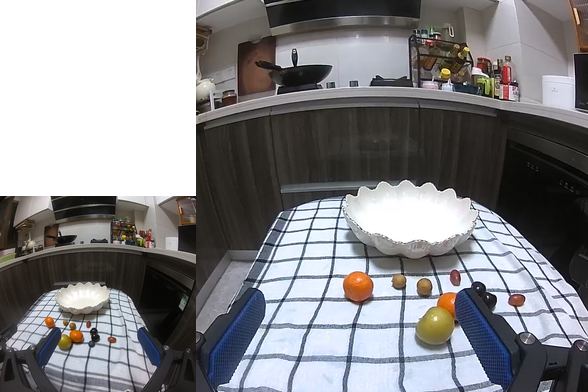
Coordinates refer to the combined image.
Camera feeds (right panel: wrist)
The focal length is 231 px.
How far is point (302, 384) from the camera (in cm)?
20.8
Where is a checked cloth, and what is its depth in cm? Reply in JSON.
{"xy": [324, 344], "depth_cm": 26.0}
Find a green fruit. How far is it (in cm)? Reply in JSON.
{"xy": [434, 325], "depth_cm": 23.5}
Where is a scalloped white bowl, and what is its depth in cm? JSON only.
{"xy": [409, 224], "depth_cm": 52.3}
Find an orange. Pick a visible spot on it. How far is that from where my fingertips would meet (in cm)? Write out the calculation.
Where the fingertips would meet: at (359, 284), depth ≈ 13.1 cm
Orange: at (357, 286), depth ≈ 31.3 cm
Ahead = object depth − fingertip depth = 31.3 − 13.1 = 18.2 cm
Right of the fingertips ≈ -0.3 cm
Down from the fingertips ≈ 5.1 cm
Total distance = √(ahead² + right² + down²) = √(18.2² + (-0.3)² + 5.1²) = 18.9 cm
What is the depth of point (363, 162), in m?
0.898
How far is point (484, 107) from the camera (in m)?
0.765
